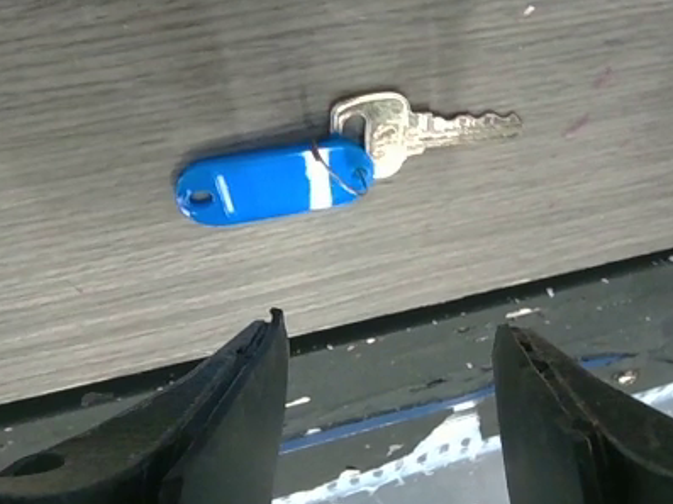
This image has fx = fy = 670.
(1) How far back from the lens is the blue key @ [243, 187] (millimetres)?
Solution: 162
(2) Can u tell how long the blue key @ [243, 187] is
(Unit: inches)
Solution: 1.9
